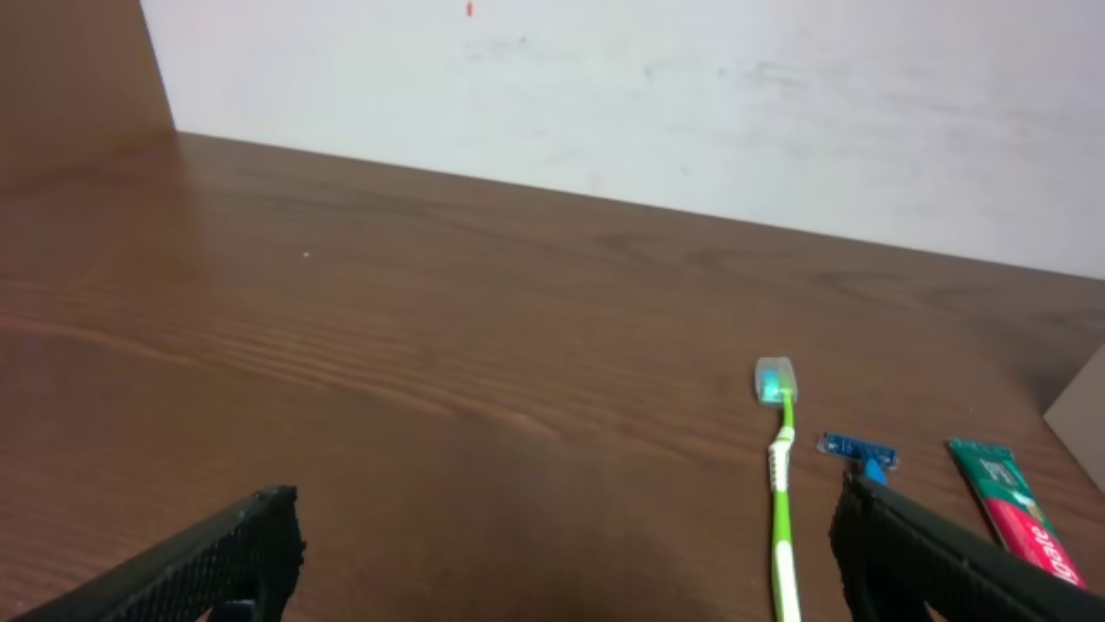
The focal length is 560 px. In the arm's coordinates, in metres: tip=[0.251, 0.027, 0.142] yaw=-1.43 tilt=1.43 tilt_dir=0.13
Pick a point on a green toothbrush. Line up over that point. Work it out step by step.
Green toothbrush: at (777, 386)
Going straight down, the gripper lands: below the image
Error right in the image ≈ 0.159 m
Error up in the image ≈ 0.210 m
Image right, in the arm's axes = (cos(yaw), sin(yaw)) = (cos(-1.43), sin(-1.43)) = (0.140, -0.990)
Image up, in the arm's axes = (-sin(yaw), cos(yaw)) = (0.990, 0.140)
Move = error right · image right + error up · image up = 0.159 · (0.140, -0.990) + 0.210 · (0.990, 0.140) = (0.230, -0.128) m
Target = tip + move = (0.251, 0.027) + (0.230, -0.128) = (0.481, -0.101) m
Distance to move = √(0.230² + (-0.128)²) = 0.263 m
Lined up to begin with (within 0.02 m)? 0.263 ≥ 0.02, so no
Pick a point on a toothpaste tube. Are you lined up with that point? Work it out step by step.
Toothpaste tube: at (1019, 520)
Going straight down, the gripper lands: below the image
Error right in the image ≈ 0.250 m
Error up in the image ≈ 0.114 m
Image right, in the arm's axes = (cos(yaw), sin(yaw)) = (cos(-1.43), sin(-1.43)) = (0.140, -0.990)
Image up, in the arm's axes = (-sin(yaw), cos(yaw)) = (0.990, 0.140)
Move = error right · image right + error up · image up = 0.250 · (0.140, -0.990) + 0.114 · (0.990, 0.140) = (0.148, -0.232) m
Target = tip + move = (0.251, 0.027) + (0.148, -0.232) = (0.399, -0.205) m
Distance to move = √(0.148² + (-0.232)²) = 0.275 m
Lined up (within 0.02 m)? 0.275 ≥ 0.02, so no
